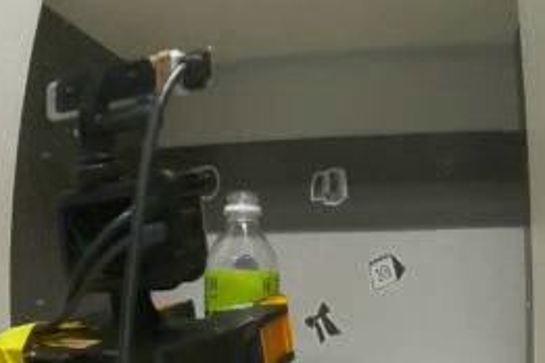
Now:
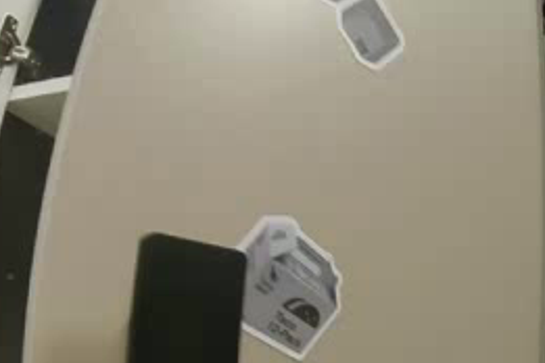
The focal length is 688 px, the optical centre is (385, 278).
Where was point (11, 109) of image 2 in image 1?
out of view
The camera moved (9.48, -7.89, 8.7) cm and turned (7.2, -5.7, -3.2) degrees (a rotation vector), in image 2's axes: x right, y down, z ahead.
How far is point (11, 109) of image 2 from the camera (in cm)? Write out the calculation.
In image 1: out of view, so can't triangulate
Depth by eye: about 58.5 cm
